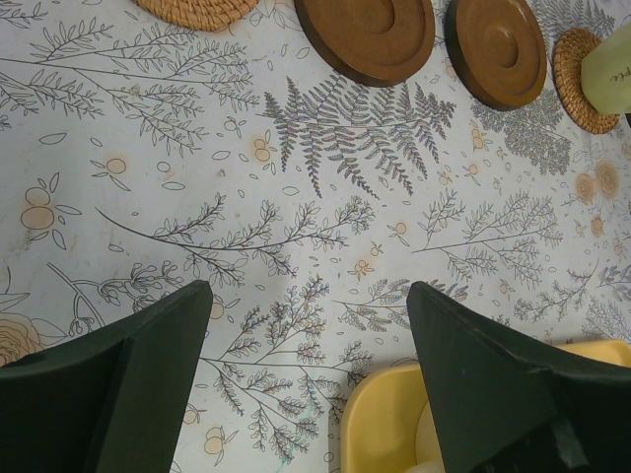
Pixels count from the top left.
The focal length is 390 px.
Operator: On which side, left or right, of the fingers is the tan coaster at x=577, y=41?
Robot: The tan coaster at x=577, y=41? right.
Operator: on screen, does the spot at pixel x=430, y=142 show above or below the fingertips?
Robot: In the image, the spot at pixel x=430, y=142 is above the fingertips.
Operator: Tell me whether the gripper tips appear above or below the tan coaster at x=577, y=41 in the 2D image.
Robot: The gripper tips appear below the tan coaster at x=577, y=41 in the 2D image.
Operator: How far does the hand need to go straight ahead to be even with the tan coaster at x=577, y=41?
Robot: Close to 12.2in.
